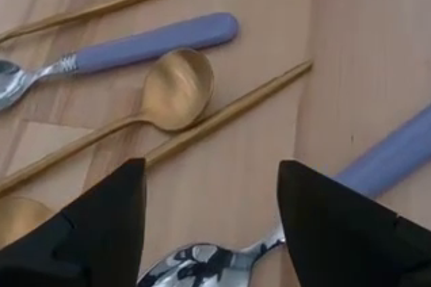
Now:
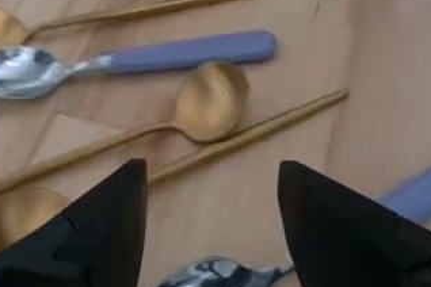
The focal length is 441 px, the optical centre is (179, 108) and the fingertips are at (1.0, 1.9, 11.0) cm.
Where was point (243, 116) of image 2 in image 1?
[210, 100]
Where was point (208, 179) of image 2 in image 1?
[181, 168]
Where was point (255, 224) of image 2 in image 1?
[232, 205]
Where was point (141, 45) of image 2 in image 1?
[103, 42]
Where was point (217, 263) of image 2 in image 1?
[196, 249]
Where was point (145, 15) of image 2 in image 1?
[105, 12]
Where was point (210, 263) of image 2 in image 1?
[188, 250]
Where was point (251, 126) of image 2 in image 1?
[219, 109]
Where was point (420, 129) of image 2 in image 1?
[386, 91]
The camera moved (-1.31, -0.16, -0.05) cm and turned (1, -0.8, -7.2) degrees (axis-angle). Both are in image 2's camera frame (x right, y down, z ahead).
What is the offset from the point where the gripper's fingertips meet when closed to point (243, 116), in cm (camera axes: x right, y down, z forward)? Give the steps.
Same point in image 1: (210, 100)
Lens distortion: small
With the camera's turn undone = (210, 100) rotated by (-1, 0.8, 7.2) degrees = (216, 112)
Shift in x = 216 - 243 = -27 px
Pixels from centre = 216 - 179 = 37 px
Depth = (focal length · move right - pixels from centre · move ahead) / shift = (441 · (-1.31) - 37 · (-0.05)) / (-27) = (-577.71 - (-1.85)) / (-27) = -575.86 / (-27) = 21.3 cm
Right of the camera = (x - centre x) · depth / focal length = (243 - 179) · 21.3 / 441 = 3.1 cm
Down from the camera = (y - centre y) · depth / focal length = (116 - 108) · 21.3 / 441 = 0.4 cm
Offset = (right, down, depth) - fingertips = (3.1, 0.4, 21.3) - (1.0, 1.9, 11.0) = (2.1, -1.5, 10.3) cm
Between the fingers? no
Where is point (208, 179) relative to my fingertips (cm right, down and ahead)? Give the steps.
Same point in image 1: (181, 168)
Lens distortion: small
With the camera's turn undone = (181, 168) rotated by (-1, 0.8, 7.2) degrees = (179, 176)
Shift in x = 179 - 208 = -29 px
Pixels from centre = 179 - 179 = 0 px
Depth = (focal length · move right - pixels from centre · move ahead) / shift = (441 · (-1.31) - 0 · (-0.05)) / (-29) = (-577.71 - 0) / (-29) = -577.71 / (-29) = 19.9 cm
Right of the camera = (x - centre x) · depth / focal length = (208 - 179) · 19.9 / 441 = 1.3 cm
Down from the camera = (y - centre y) · depth / focal length = (179 - 108) · 19.9 / 441 = 3.2 cm
Offset = (right, down, depth) - fingertips = (1.3, 3.2, 19.9) - (1.0, 1.9, 11.0) = (0.3, 1.3, 8.9) cm
Between the fingers? no
